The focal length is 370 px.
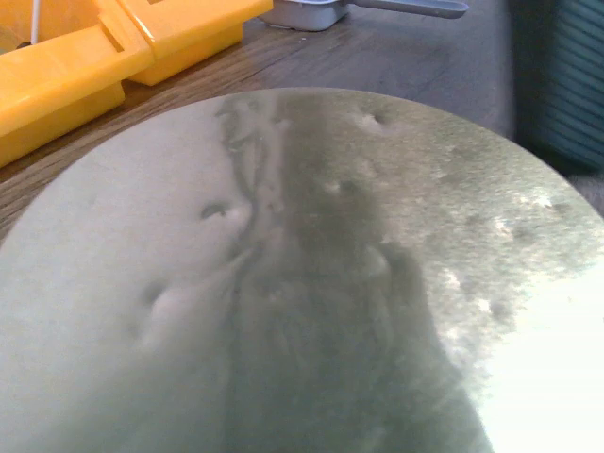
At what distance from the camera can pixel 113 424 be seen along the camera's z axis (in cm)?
5.1

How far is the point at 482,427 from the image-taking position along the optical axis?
5.0 cm

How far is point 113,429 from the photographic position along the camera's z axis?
5.0 centimetres

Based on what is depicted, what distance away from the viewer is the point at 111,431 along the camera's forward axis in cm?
5.0

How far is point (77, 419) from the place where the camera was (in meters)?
0.05
